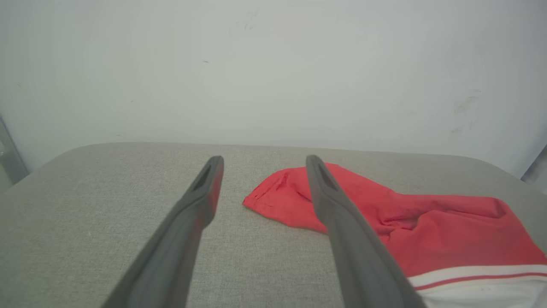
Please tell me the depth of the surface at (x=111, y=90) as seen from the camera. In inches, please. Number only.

22.1

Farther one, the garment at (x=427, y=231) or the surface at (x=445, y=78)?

surface at (x=445, y=78)

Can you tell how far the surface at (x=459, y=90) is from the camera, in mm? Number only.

654

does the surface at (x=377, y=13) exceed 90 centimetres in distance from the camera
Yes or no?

No

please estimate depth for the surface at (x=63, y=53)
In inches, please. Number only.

19.9

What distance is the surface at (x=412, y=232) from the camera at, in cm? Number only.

22.8

